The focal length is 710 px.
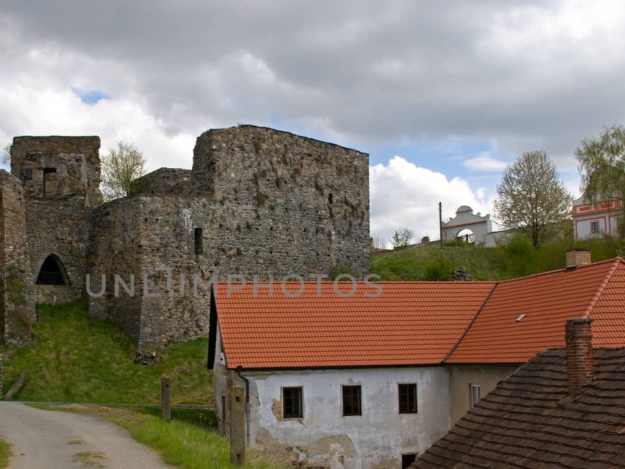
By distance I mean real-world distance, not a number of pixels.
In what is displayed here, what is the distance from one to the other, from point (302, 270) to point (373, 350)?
13.7m

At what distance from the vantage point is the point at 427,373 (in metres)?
22.2

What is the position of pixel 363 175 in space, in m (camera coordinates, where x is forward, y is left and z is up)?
(39.44, -2.70, 3.18)

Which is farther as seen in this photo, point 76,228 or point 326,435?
point 76,228

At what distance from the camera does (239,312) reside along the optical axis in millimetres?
22095

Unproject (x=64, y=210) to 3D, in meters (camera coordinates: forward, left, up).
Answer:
(33.28, 12.03, 1.17)

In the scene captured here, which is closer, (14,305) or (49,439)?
(49,439)

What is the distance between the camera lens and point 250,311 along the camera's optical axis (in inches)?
876

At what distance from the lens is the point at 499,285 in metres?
25.8

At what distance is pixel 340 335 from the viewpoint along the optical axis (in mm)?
22206

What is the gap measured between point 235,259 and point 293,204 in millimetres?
4521

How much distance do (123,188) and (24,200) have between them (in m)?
18.3

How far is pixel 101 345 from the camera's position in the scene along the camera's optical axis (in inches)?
1150

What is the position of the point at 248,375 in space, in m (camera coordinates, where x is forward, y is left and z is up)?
(20.16, 1.86, -4.07)

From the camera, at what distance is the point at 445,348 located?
22.8m

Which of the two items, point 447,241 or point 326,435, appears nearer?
point 326,435

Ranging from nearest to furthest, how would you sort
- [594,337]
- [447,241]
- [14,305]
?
[594,337] → [14,305] → [447,241]

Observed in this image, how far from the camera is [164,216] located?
103ft

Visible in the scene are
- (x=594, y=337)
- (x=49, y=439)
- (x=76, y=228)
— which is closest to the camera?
(x=49, y=439)

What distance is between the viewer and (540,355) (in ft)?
53.4

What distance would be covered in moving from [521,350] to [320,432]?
20.1 feet

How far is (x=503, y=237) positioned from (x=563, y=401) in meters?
44.4

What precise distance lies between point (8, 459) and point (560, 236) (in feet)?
149
